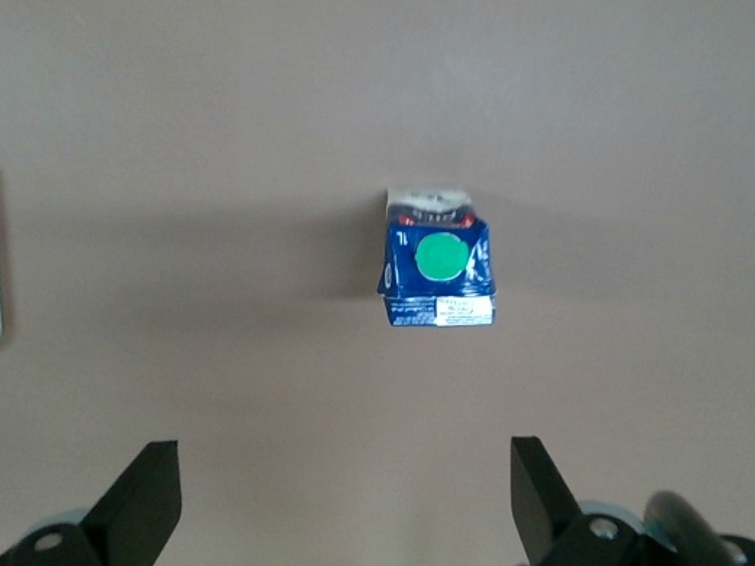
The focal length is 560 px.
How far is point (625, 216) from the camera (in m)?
0.579
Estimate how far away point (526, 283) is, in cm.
59.1
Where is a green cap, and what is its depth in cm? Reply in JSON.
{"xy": [442, 256], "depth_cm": 38.4}
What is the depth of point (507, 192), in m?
0.573
